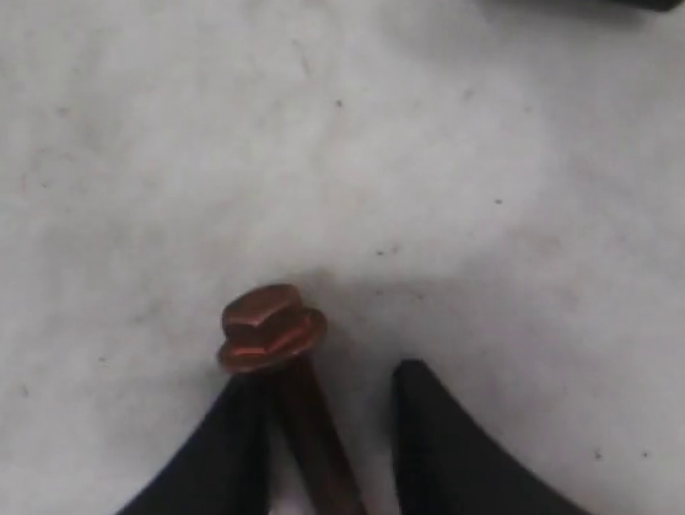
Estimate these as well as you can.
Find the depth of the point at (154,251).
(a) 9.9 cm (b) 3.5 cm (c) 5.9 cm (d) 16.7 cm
(a) 9.9 cm
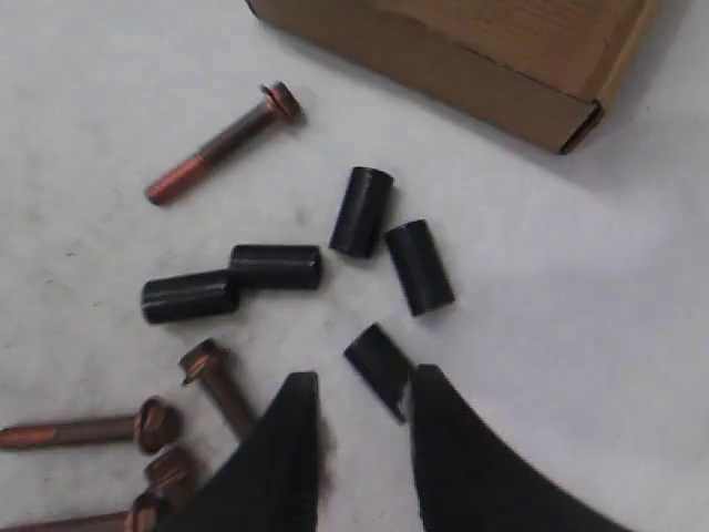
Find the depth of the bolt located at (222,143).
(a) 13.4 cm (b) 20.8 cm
(b) 20.8 cm
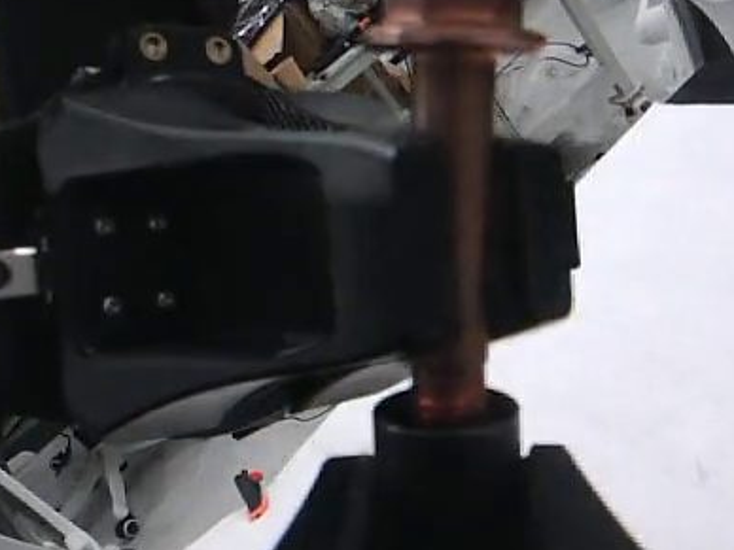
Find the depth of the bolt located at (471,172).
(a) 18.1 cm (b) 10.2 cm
(b) 10.2 cm
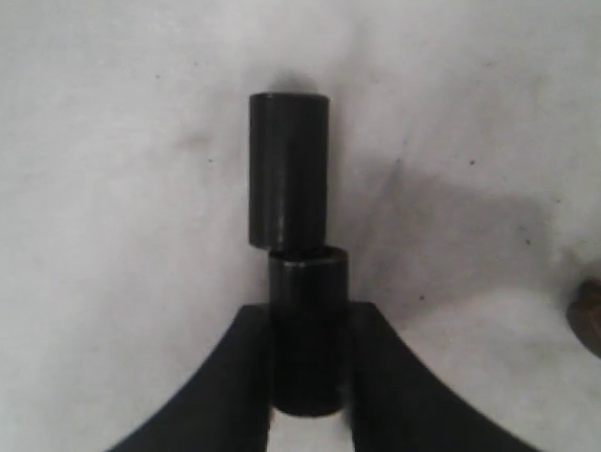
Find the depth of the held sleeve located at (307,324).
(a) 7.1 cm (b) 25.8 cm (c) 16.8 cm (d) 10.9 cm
(d) 10.9 cm
